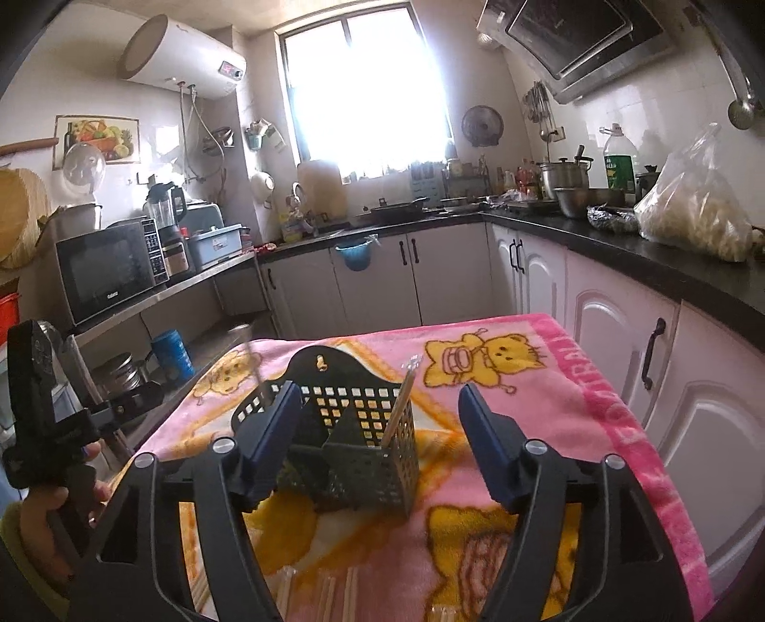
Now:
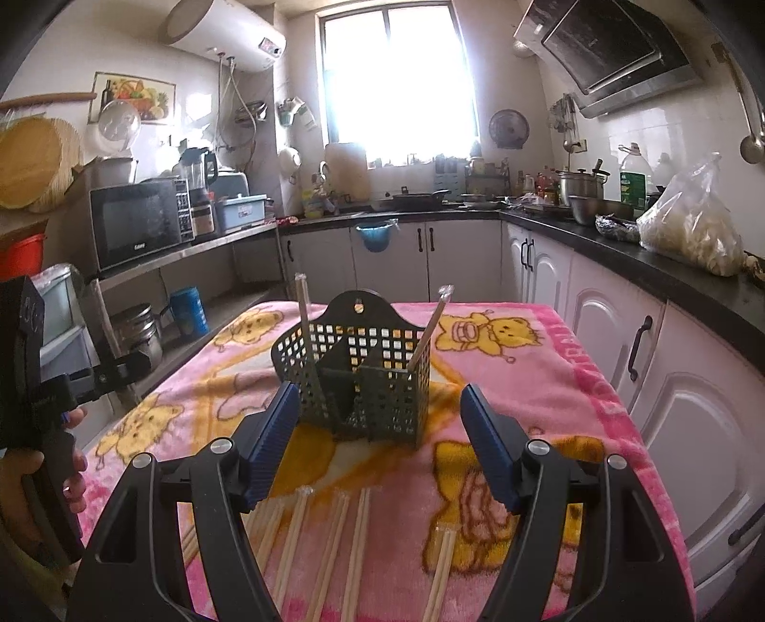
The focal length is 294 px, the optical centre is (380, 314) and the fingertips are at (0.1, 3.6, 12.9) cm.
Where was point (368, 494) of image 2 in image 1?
[355, 574]
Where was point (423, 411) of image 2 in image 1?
[411, 474]
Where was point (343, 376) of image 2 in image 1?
[310, 452]
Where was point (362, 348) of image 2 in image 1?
[334, 409]
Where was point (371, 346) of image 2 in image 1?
[344, 407]
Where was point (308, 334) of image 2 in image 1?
[269, 399]
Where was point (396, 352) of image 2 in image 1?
[373, 412]
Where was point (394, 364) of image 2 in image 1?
[372, 425]
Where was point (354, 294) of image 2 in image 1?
[315, 351]
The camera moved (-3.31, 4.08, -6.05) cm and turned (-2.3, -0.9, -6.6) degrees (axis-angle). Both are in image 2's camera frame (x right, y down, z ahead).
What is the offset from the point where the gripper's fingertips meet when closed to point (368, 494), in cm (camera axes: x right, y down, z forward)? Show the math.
Match in image 1: (355, 574)
Lens distortion: too large to triangulate
Depth by eye ≈ 25.5 cm
Right of the camera ≈ -1.2 cm
Down from the camera ≈ 18.0 cm
From the fingertips = (right, down, depth) − fingertips = (-1.2, 18.0, 25.5) − (0.1, 3.6, 12.9) = (-1.3, 14.4, 12.6) cm
Between the fingers? no
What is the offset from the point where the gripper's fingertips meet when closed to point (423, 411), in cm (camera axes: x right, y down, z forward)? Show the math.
Match in image 1: (411, 474)
Lens distortion: too large to triangulate
Depth by eye ≈ 32.0 cm
Right of the camera ≈ 4.9 cm
Down from the camera ≈ 11.0 cm
From the fingertips = (right, down, depth) − fingertips = (4.9, 11.0, 32.0) − (0.1, 3.6, 12.9) = (4.8, 7.4, 19.1) cm
Between the fingers? no
